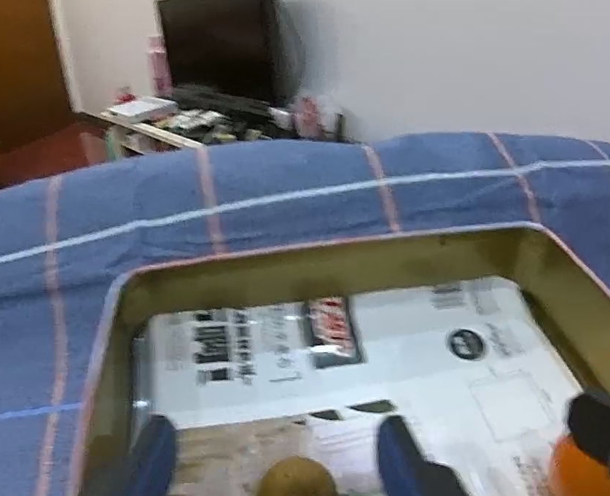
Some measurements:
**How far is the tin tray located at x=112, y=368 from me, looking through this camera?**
The depth is 146 mm.

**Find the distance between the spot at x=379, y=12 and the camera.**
I'd say 1156 mm.

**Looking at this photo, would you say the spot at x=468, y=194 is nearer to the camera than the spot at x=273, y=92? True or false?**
true

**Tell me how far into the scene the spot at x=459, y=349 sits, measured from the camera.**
Somewhere near 192 mm.

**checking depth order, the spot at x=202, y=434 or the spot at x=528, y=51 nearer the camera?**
I'd say the spot at x=202, y=434.

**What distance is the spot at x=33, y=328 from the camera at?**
About 196 mm from the camera.

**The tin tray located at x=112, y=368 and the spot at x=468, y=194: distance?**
About 197 mm.

